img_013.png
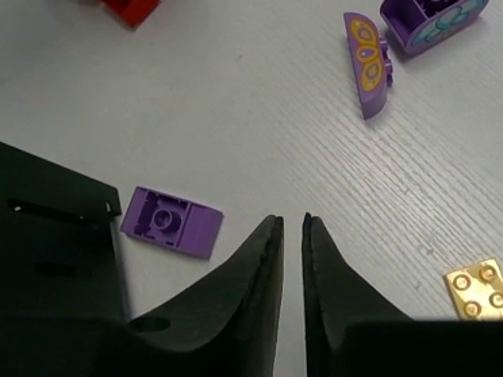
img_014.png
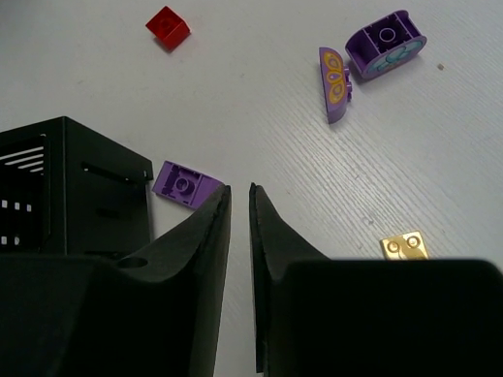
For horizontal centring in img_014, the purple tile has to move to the left.
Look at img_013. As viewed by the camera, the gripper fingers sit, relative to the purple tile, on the left.
